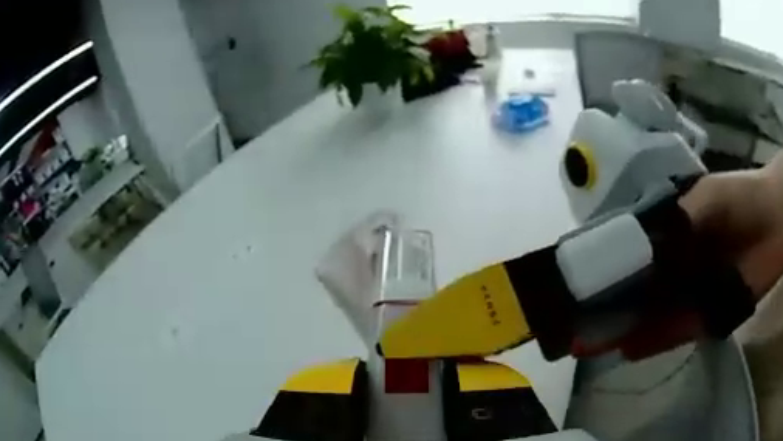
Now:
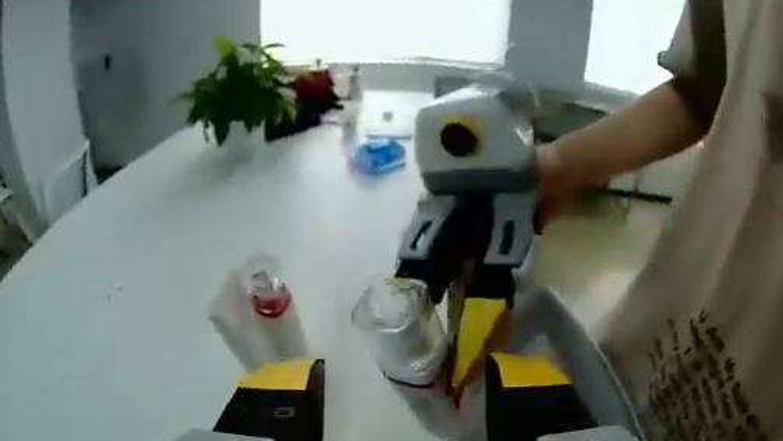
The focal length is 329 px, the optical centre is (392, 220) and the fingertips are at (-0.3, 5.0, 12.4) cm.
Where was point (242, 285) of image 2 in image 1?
[358, 244]
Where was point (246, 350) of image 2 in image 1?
[361, 312]
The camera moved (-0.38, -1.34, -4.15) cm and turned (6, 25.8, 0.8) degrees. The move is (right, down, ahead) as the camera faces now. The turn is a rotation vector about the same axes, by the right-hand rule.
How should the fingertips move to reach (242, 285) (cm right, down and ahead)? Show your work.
Same point in image 1: (358, 244)
Lens distortion: too large to triangulate
Estimated depth ≈ 26.8 cm
Right of the camera ≈ -13.5 cm
Down from the camera ≈ 5.9 cm
From the fingertips = (right, down, depth) - fingertips = (-13.5, 5.9, 26.8) - (-0.3, 5.0, 12.4) = (-13.2, 0.9, 14.4) cm
If I closed now, would that point be between the fingertips? no
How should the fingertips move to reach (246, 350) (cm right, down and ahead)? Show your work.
Same point in image 1: (361, 312)
Lens distortion: too large to triangulate
Estimated depth ≈ 25.9 cm
Right of the camera ≈ -13.2 cm
Down from the camera ≈ 11.8 cm
From the fingertips = (right, down, depth) - fingertips = (-13.2, 11.8, 25.9) - (-0.3, 5.0, 12.4) = (-12.9, 6.8, 13.5) cm
If I closed now, would that point be between the fingertips? no
